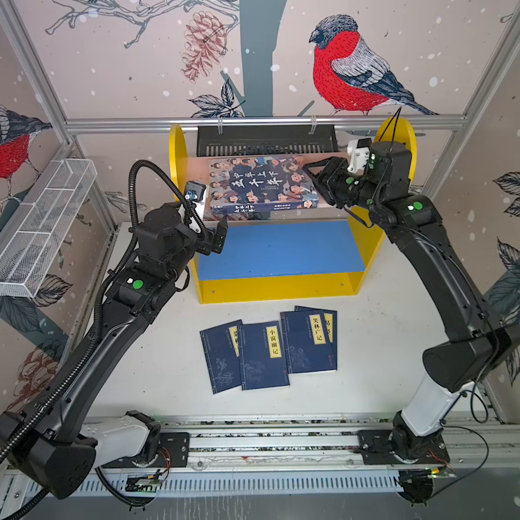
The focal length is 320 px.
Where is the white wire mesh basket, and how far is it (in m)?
(28, 256), 0.734 m
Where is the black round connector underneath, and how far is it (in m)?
(421, 487), 0.714 m
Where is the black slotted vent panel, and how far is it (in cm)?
(213, 141), 94.9 cm
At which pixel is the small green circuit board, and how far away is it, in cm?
(155, 484), 70.8 cm
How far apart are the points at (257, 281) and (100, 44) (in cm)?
78.8
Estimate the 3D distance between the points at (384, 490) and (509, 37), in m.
1.11
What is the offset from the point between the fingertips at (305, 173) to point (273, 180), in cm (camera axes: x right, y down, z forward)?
-7.2, 1.7, 0.0
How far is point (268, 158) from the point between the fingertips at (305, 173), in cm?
10.6
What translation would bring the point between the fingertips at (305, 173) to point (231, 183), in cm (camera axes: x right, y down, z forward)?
-16.8, 2.5, -0.8
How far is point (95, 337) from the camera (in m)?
0.44
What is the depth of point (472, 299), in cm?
46.3
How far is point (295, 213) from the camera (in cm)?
125.0
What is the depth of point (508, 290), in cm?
79.8
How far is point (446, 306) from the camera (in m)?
0.48
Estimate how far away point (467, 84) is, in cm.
87.5
